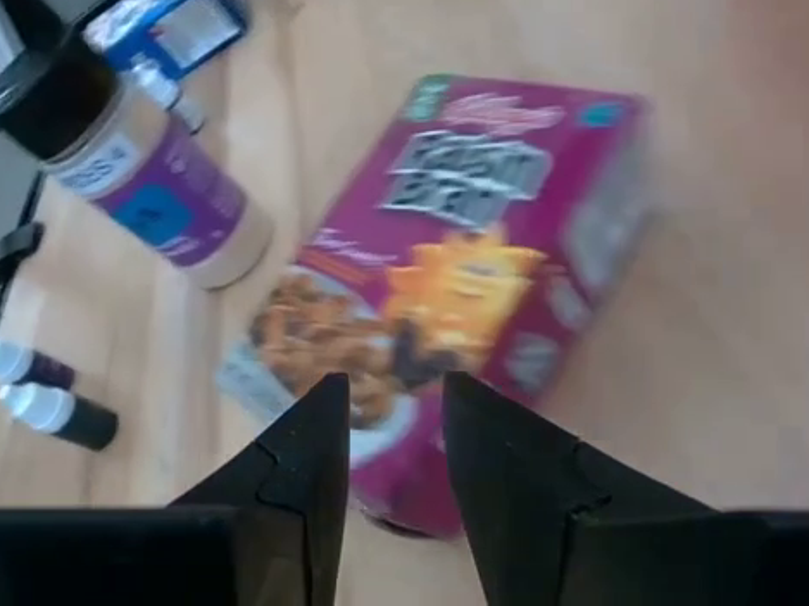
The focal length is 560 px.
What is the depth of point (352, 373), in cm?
14.1
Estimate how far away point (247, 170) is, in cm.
29.3
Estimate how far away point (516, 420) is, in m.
0.08
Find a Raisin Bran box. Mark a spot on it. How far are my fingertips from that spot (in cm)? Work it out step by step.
Where the fingertips would meet: pixel (392, 392), depth ≈ 10.9 cm
Raisin Bran box: pixel (452, 270), depth ≈ 14.0 cm
Ahead = object depth - fingertip depth = 14.0 - 10.9 = 3.1 cm
Right of the fingertips ≈ 1.8 cm
Down from the fingertips ≈ -2.5 cm
Distance = √(ahead² + right² + down²) = √(3.1² + 1.8² + (-2.5)²) = 4.4 cm
